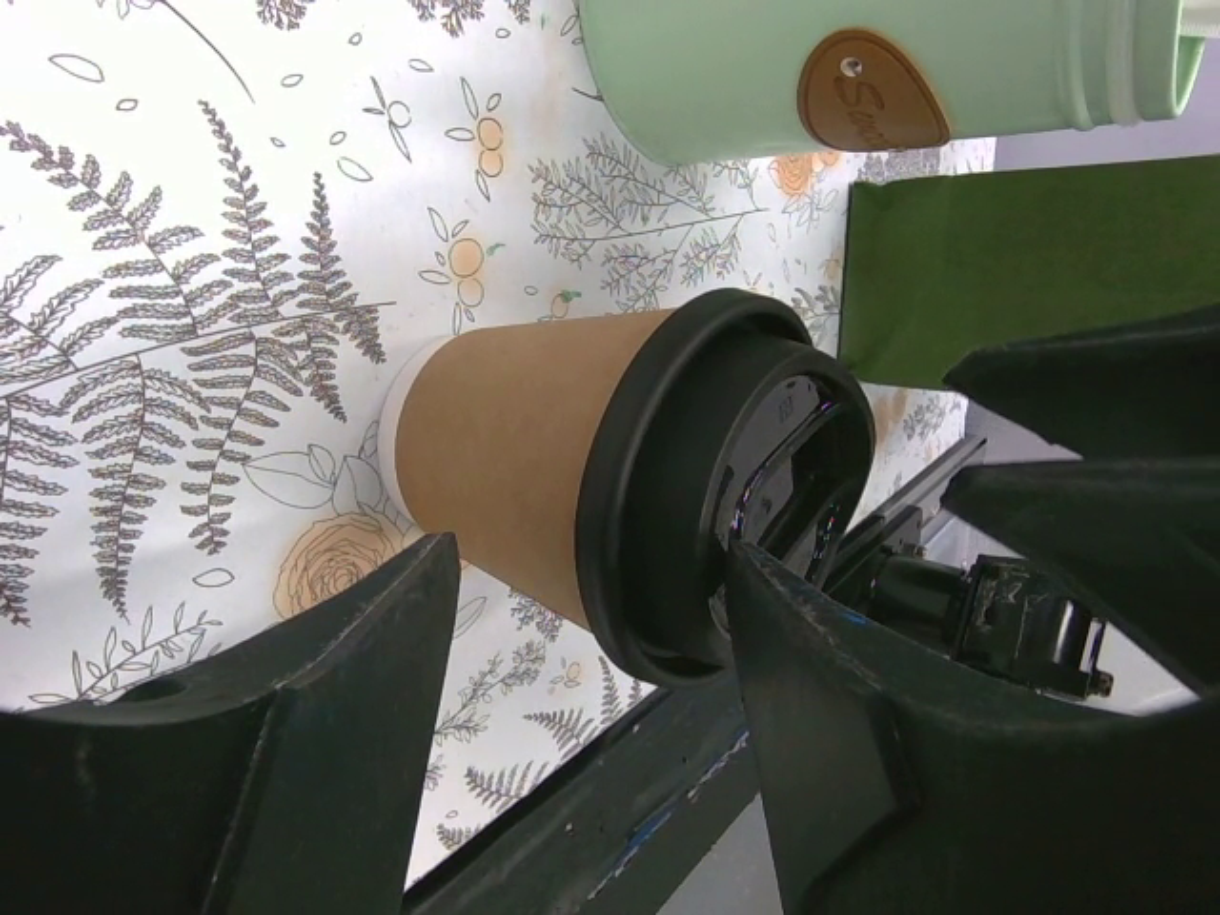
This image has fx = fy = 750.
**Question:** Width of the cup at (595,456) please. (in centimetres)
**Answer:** 11.1 centimetres wide.

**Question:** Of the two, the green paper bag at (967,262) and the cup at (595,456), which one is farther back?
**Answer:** Probably the green paper bag.

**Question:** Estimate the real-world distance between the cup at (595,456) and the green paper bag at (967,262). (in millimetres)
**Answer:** The distance is about 321 millimetres.

